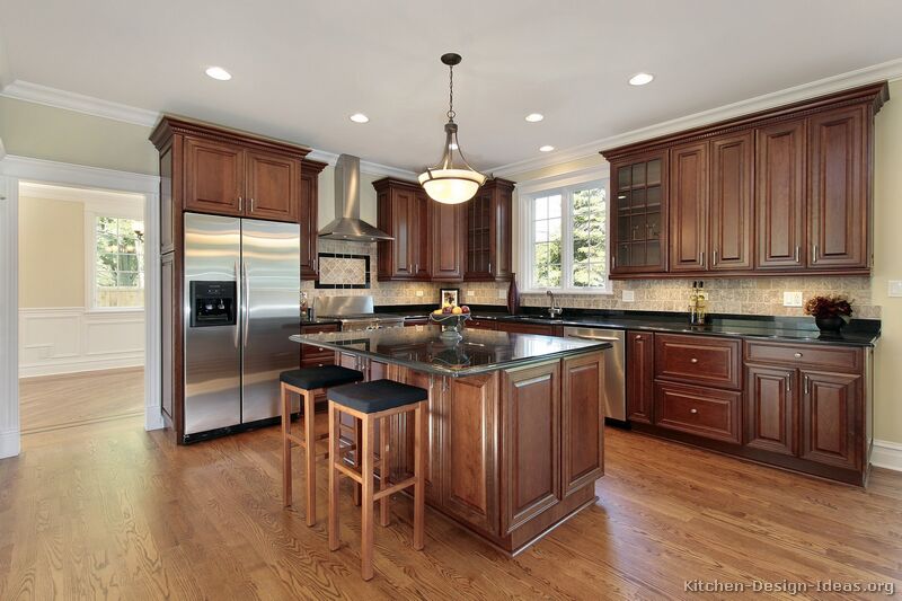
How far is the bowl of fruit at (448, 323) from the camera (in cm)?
273.0
